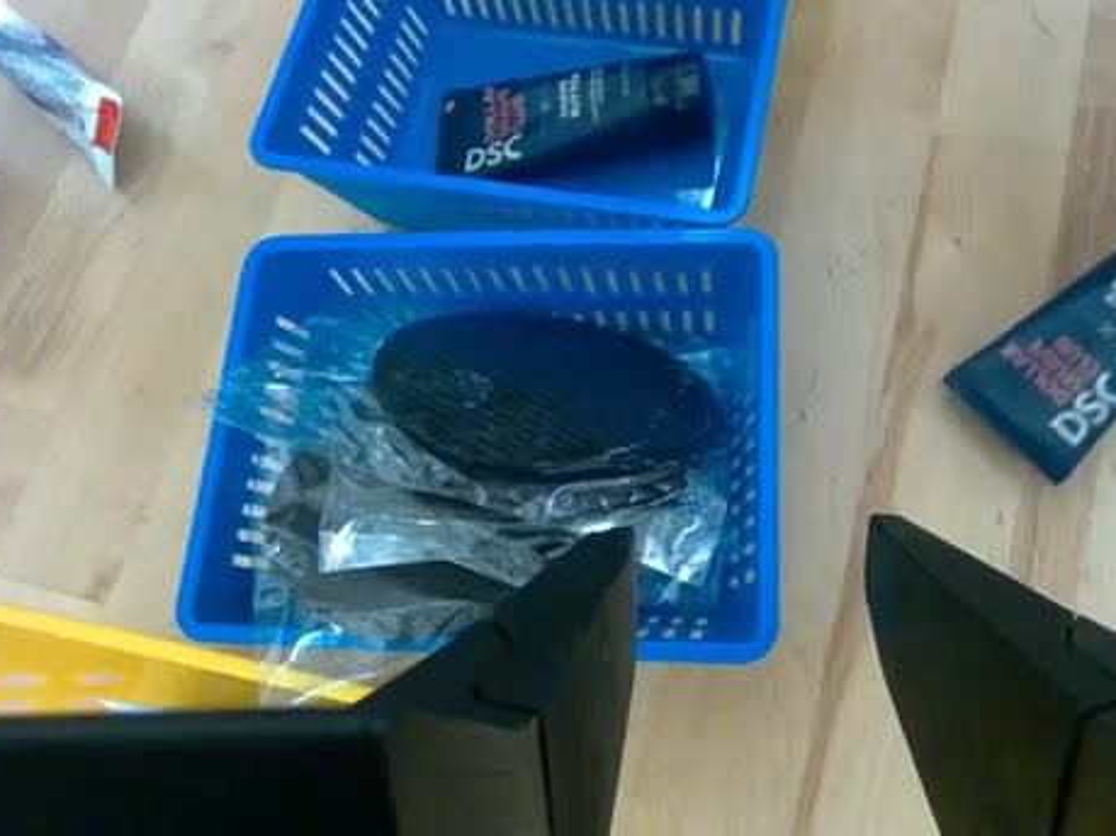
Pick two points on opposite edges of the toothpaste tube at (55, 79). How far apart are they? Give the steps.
Real size ≈ 2.2 cm
Opposite edges: (32, 101), (75, 61)
Size in the image = √((75 - 32)² + (101 - 61)²) = 59 px
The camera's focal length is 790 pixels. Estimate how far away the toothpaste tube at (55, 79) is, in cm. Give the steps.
Depth = focal length × real size / size in the image = 790 × 2.2 / 59 = 29.5 cm
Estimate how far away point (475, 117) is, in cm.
28.5
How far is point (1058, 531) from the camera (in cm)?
24.0
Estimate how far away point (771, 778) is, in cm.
22.8
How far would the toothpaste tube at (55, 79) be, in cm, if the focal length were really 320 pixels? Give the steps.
Depth = focal length × real size / size in the image = 320 × 2.2 / 59 = 11.9 cm
